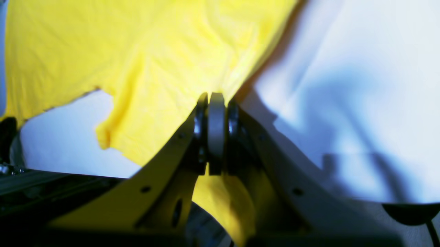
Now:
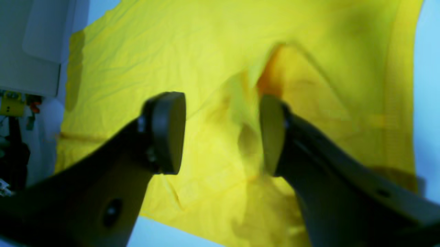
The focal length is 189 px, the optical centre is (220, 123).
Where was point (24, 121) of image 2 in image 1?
out of view
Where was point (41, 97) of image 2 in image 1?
out of view
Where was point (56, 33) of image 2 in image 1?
out of view
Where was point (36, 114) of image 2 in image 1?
out of view
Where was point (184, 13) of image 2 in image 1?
out of view
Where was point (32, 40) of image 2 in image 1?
out of view
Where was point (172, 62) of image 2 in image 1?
out of view
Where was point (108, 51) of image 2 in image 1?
out of view
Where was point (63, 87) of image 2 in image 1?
out of view
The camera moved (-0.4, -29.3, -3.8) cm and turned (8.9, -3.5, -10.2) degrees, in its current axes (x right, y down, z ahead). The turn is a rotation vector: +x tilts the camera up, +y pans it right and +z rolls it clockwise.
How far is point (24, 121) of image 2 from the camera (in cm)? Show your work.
In image 1: out of view, so can't triangulate
Depth ≈ 76.6 cm
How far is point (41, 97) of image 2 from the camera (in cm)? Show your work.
In image 1: out of view, so can't triangulate
Depth ≈ 68.2 cm
